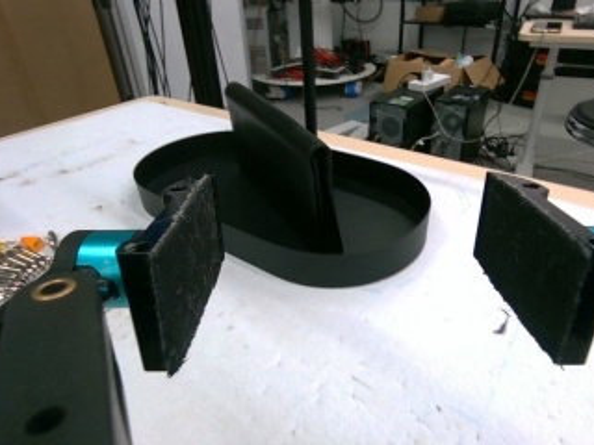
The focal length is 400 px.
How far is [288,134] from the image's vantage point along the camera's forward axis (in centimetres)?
28.2

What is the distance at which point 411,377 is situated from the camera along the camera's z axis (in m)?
0.215

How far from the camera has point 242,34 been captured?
7.276 feet

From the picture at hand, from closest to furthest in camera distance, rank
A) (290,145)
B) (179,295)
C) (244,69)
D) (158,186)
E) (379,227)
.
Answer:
(179,295) < (290,145) < (379,227) < (158,186) < (244,69)

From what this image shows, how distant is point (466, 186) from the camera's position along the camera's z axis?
39.2 centimetres

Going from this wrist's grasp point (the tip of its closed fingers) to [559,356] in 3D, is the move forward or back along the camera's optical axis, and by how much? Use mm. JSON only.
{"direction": "back", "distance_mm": 32}

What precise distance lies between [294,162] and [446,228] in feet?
0.473

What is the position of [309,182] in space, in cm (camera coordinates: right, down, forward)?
(0.8, -2.7, 26.9)

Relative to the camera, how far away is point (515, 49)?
94.22 inches

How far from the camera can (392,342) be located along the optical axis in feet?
0.773

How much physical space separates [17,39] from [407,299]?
1.896m

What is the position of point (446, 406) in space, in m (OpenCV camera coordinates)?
(0.075, 0.093, 0.199)

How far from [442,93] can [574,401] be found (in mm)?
1779

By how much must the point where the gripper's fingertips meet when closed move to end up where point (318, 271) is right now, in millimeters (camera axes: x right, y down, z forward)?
(0, 25, 161)

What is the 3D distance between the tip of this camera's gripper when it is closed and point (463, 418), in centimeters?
13.7

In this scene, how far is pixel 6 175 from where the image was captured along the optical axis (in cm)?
48.6

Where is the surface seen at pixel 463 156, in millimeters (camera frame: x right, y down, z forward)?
(720, -286, 1709)

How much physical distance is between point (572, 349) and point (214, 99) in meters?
1.511

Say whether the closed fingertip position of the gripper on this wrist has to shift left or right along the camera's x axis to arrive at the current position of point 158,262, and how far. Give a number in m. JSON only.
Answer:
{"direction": "left", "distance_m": 0.041}

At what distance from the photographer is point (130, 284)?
0.249 ft

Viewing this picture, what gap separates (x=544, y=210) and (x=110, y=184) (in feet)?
1.455

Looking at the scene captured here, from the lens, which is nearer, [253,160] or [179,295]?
[179,295]

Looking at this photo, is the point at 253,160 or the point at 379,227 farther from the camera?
the point at 253,160

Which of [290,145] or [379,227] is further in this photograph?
[379,227]

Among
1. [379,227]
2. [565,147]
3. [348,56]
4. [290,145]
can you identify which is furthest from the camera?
[348,56]

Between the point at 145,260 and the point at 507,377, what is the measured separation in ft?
0.686

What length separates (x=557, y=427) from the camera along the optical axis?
18.5cm
